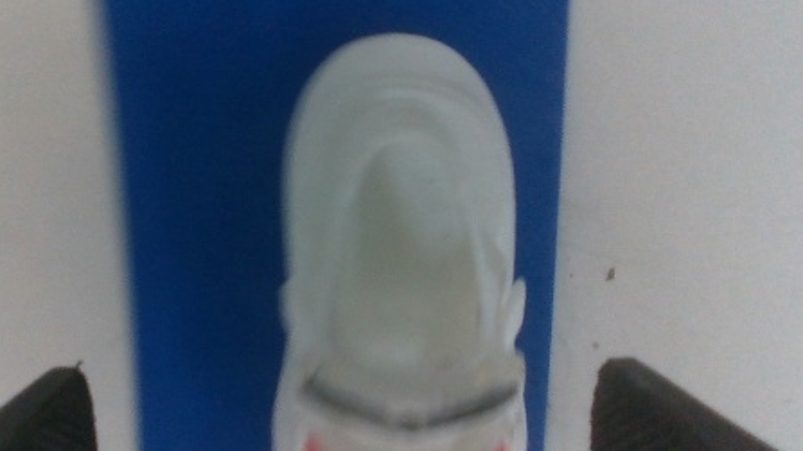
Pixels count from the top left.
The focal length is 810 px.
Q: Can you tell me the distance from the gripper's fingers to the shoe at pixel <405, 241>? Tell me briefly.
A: Around 55 mm to the shoe at pixel <405, 241>.
